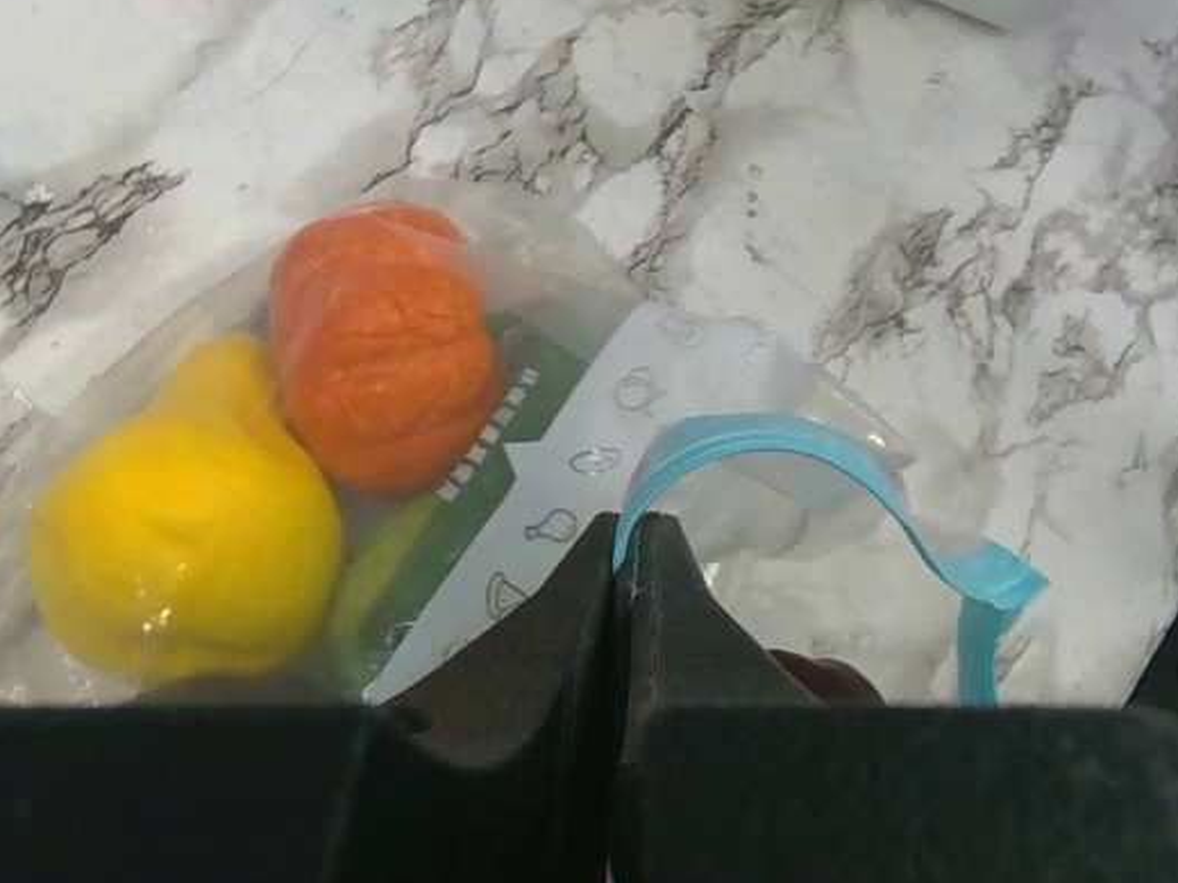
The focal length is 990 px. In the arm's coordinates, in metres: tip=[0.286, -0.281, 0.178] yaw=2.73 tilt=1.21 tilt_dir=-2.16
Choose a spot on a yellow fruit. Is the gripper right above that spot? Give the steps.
Yellow fruit: at (182, 530)
Where the gripper would land: (401, 619)
Offset right in the picture ≈ -0.061 m
Offset up in the picture ≈ 0.009 m
Picture right, in the arm's axes = (cos(yaw), sin(yaw)) = (cos(2.73), sin(2.73)) = (-0.916, 0.400)
Picture up, in the arm's axes = (-sin(yaw), cos(yaw)) = (-0.400, -0.916)
Move = offset right · picture right + offset up · picture up = -0.061 · (-0.916, 0.400) + 0.009 · (-0.400, -0.916) = (0.052, -0.033) m
Target = tip + move = (0.286, -0.281) + (0.052, -0.033) = (0.338, -0.314) m
Length of the move = √(0.052² + (-0.033)²) = 0.062 m
Lined up (within 0.02 m)? 0.062 ≥ 0.02, so no
